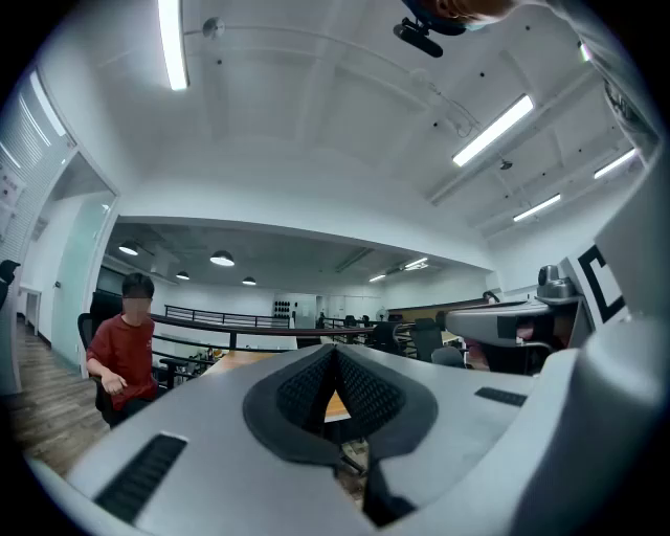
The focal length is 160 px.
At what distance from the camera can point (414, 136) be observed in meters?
2.011

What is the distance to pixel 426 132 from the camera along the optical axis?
1.895 metres

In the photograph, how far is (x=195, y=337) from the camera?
402.0 cm

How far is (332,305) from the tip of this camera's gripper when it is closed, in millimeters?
6222

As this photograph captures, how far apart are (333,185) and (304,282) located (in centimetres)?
438.5

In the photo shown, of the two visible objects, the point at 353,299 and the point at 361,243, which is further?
the point at 353,299

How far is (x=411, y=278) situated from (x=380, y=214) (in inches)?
160.83

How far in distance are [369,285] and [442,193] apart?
459.6cm

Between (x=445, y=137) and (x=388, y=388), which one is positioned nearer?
(x=388, y=388)

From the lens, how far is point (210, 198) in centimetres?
158.1

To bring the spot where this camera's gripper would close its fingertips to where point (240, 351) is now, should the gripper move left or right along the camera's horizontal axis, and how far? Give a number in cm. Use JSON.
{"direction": "left", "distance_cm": 86.1}

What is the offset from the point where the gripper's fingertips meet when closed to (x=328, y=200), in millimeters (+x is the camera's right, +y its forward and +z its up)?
(-91, 2023, 1009)

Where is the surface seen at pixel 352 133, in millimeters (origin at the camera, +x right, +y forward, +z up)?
(292, 2090, 2170)

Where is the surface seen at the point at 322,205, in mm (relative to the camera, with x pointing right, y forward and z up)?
(-152, 2074, 852)

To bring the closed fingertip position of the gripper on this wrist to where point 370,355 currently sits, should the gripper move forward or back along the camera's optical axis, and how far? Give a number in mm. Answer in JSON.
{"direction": "back", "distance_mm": 20}

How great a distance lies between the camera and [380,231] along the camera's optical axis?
2.293 meters

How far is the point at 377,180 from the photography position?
264.0cm

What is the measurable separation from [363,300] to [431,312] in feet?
8.880

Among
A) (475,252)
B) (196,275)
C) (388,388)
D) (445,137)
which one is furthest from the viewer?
(196,275)

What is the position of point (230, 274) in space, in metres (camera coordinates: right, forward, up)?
(-3.779, 5.210, -0.248)

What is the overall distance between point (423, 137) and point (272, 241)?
4.190 meters

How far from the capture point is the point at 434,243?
8.891ft

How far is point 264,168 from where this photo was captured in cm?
195.2

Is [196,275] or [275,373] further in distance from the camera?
[196,275]

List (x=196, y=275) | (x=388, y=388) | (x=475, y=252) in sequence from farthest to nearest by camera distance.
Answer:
(x=196, y=275) → (x=475, y=252) → (x=388, y=388)

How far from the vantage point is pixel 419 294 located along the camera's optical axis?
5.225 m

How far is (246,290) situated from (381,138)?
6248 millimetres
